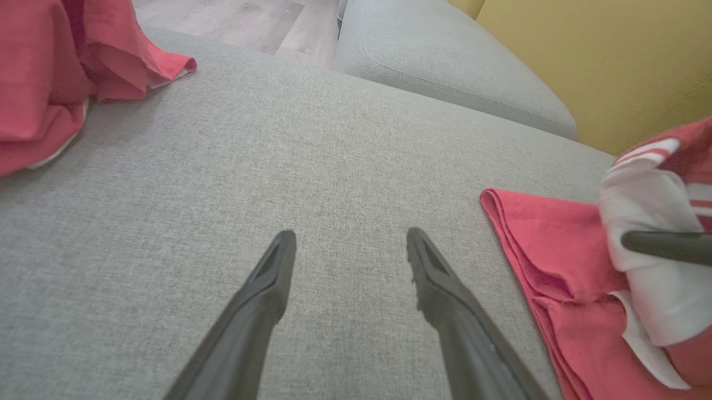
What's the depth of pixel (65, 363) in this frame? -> 0.099 meters from the camera.
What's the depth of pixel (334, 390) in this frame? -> 0.119 meters from the camera.
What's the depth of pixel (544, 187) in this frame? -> 0.272 meters from the camera.
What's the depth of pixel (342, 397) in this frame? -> 0.118 meters from the camera.
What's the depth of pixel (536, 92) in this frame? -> 0.668 meters from the camera.
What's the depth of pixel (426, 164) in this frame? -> 0.246 meters from the camera.
